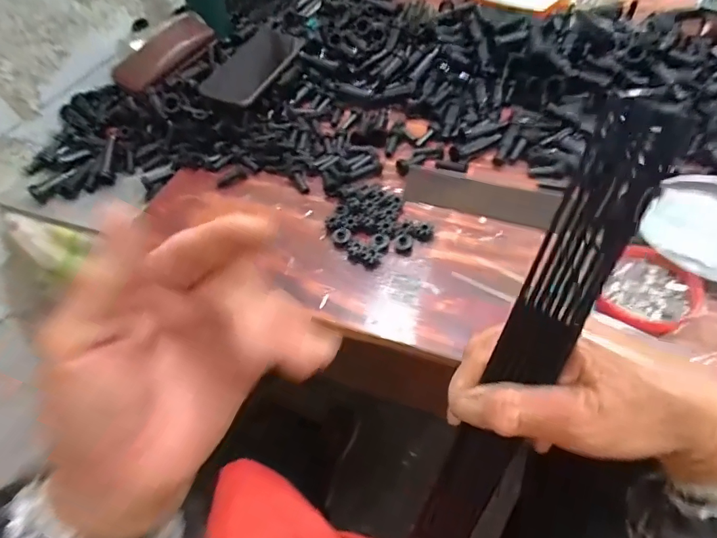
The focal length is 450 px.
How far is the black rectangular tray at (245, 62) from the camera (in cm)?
64.0
